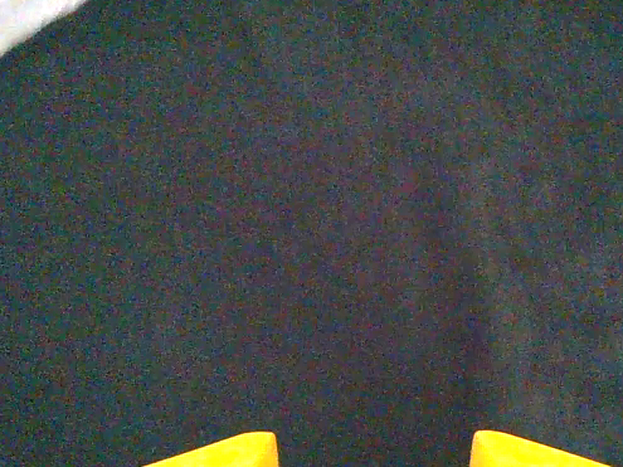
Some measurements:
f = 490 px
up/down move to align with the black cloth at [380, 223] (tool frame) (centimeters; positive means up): +1.9
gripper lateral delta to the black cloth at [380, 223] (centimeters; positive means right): +0.2
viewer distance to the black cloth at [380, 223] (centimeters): 15.2
